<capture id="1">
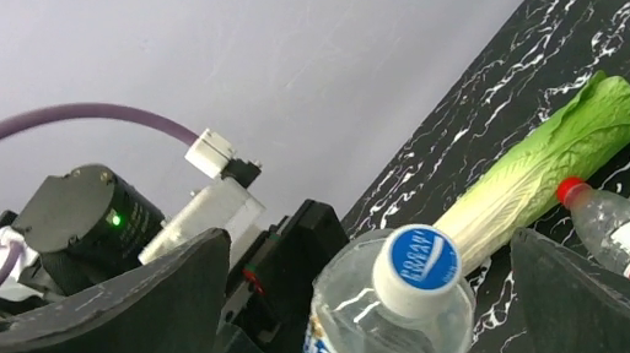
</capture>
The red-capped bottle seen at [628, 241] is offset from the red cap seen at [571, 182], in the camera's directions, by 0.009 metres right, 0.050 metres down and 0.096 metres back.
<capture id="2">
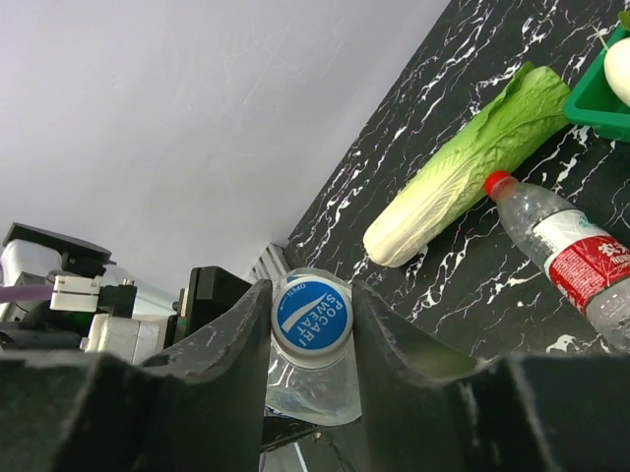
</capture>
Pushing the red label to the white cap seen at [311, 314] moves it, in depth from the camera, closer
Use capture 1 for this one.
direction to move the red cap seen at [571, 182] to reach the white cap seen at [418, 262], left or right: left
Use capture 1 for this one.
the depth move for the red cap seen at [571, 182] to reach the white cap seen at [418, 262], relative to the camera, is closer
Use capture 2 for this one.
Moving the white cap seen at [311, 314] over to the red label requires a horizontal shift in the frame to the right.
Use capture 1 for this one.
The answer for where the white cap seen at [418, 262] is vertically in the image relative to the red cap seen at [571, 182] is down.
